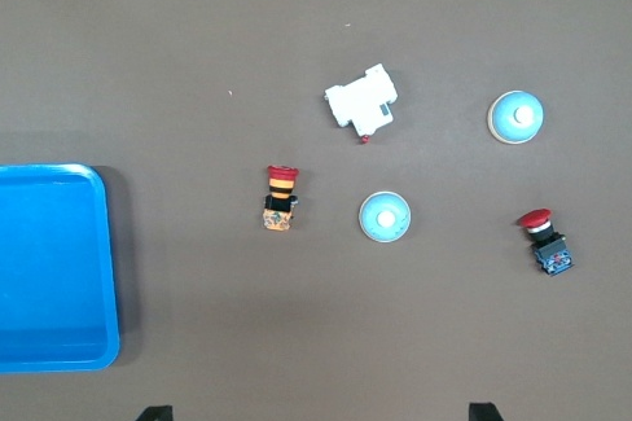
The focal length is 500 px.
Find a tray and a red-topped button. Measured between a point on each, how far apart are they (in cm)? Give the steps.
Tray: at (23, 255), depth ≈ 64.8 cm
Red-topped button: at (534, 219), depth ≈ 60.8 cm
Difference in the image plane ≈ 65.1 cm
Depth difference = 64.8 - 60.8 = 4.0 cm
Straight-line distance = sqrt(difference in the image plane^2 + depth difference^2) = sqrt(65.1^2 + 4.0^2) = 65.2 cm
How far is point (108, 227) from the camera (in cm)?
61.1
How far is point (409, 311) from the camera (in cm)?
65.3
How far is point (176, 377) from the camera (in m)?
0.669
